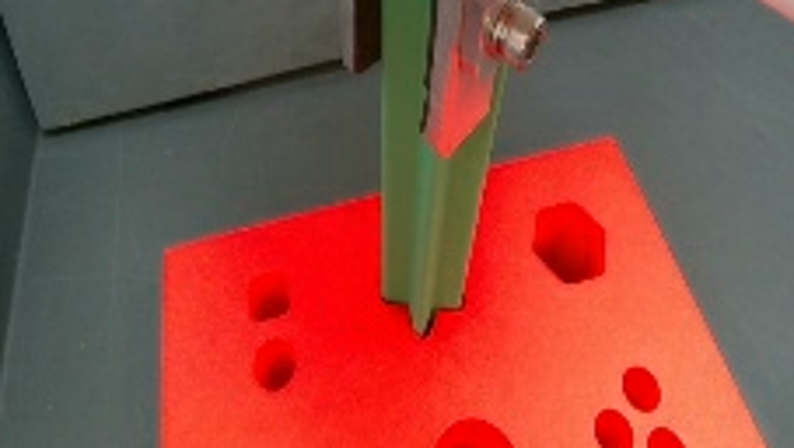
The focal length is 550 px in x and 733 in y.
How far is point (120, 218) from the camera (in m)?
0.325
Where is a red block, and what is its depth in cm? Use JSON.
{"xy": [578, 376], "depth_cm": 22.3}
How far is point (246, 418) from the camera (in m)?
0.218
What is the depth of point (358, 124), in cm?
35.6
